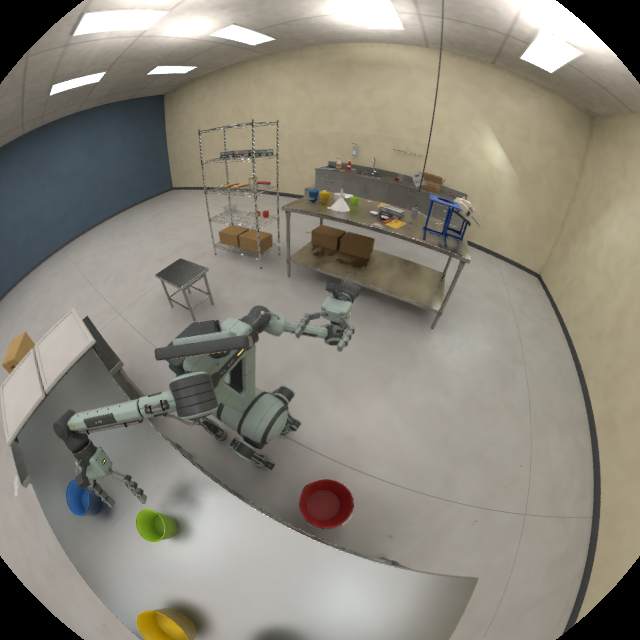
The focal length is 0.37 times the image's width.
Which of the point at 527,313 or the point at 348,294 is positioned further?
the point at 527,313

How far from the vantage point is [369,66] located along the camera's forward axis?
2.65m

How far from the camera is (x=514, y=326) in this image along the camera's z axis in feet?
8.00

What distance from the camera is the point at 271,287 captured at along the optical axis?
2653mm

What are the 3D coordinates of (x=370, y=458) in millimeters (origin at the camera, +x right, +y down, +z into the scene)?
(337, 924, 1391)

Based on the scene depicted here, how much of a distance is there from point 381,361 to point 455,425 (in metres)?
0.84

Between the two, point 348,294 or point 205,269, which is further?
point 205,269

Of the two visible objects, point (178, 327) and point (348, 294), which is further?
point (178, 327)

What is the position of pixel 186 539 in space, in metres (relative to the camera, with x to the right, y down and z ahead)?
(-0.372, 0.611, 0.390)

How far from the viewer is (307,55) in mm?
2808

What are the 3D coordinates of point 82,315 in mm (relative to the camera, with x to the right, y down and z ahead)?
(-3236, -61, 2119)

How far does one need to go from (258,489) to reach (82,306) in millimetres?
3454

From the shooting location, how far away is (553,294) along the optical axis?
9.653ft

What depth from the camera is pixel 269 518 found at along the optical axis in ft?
1.59

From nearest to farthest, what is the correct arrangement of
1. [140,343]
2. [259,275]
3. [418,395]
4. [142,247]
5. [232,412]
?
[232,412] → [418,395] → [140,343] → [259,275] → [142,247]

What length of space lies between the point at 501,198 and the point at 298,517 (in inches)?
215.23

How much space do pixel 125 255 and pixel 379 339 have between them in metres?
4.44

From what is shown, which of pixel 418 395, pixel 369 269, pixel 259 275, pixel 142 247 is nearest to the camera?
pixel 418 395

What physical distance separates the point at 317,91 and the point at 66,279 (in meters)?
6.35

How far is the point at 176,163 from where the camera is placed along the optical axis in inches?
241.17

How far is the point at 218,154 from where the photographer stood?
534.9cm

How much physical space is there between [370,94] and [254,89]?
2.90 meters

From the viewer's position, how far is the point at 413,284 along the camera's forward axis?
2.44 meters
